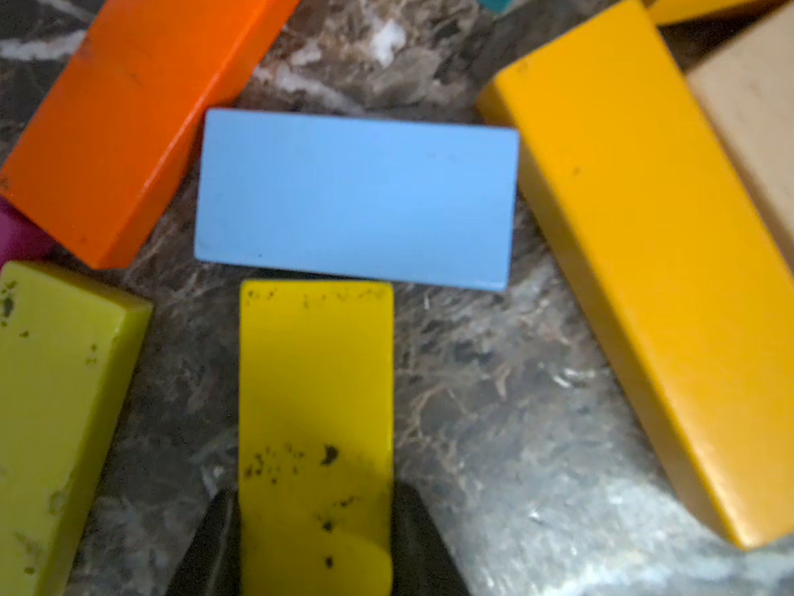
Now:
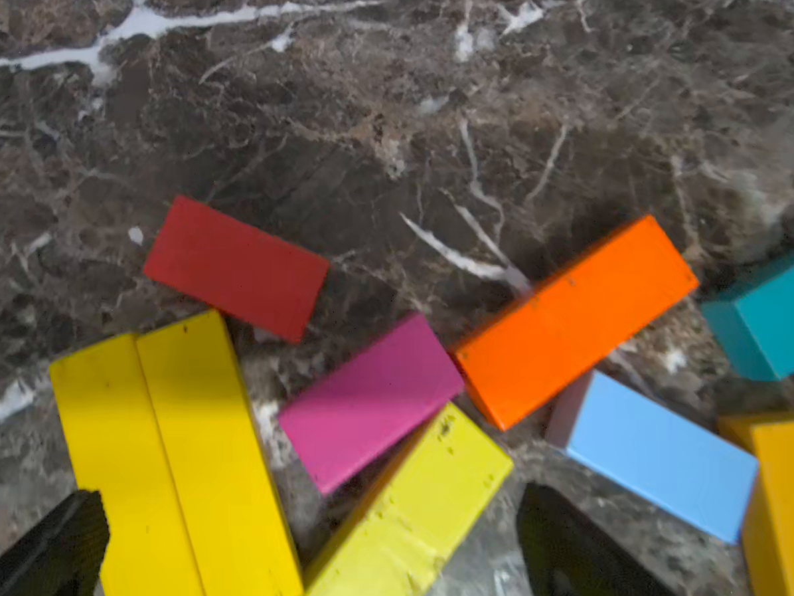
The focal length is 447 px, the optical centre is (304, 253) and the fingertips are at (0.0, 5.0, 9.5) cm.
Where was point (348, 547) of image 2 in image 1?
out of view
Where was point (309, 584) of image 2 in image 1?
out of view
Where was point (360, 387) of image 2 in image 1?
out of view
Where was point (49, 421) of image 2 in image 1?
out of view
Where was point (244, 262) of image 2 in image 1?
out of view
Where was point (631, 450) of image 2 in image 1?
[294, 210]
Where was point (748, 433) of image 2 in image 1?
[495, 91]
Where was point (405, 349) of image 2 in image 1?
out of view
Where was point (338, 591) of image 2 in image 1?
out of view
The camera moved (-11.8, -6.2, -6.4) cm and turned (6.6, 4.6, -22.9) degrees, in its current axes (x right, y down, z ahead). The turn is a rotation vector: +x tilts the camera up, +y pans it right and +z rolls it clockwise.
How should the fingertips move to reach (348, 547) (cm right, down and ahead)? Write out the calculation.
Same point in image 1: out of view, so can't triangulate
Depth by eye ~ 14.6 cm
Right of the camera ~ 1.4 cm
Down from the camera ~ 9.0 cm
Offset = (right, down, depth) - fingertips = (1.4, 9.0, 14.6) - (0.0, 5.0, 9.5) = (1.4, 4.0, 5.1) cm
Would the fingertips close on that exact spot? no
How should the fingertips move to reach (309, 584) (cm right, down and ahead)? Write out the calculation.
Same point in image 1: out of view, so can't triangulate
Depth by eye ~ 14.7 cm
Right of the camera ~ 0.1 cm
Down from the camera ~ 10.2 cm
Offset = (right, down, depth) - fingertips = (0.1, 10.2, 14.7) - (0.0, 5.0, 9.5) = (0.1, 5.2, 5.2) cm
Would the fingertips close on that exact spot? no
